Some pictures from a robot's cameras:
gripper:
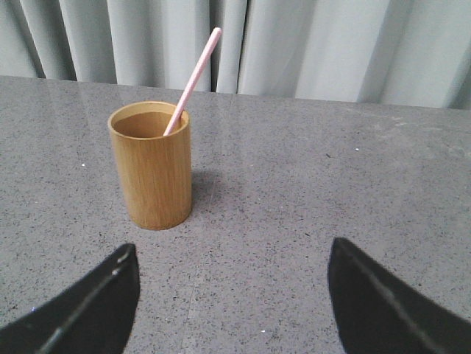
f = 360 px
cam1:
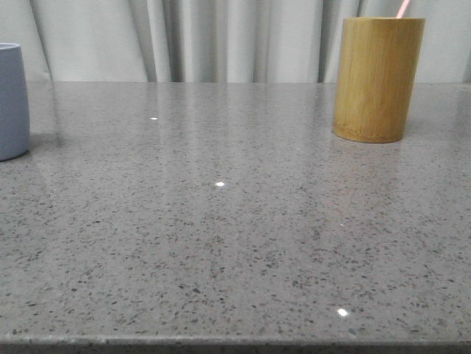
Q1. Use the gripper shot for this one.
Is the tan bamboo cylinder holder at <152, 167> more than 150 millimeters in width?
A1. no

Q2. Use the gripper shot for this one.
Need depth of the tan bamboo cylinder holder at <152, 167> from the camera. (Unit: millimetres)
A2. 366 millimeters

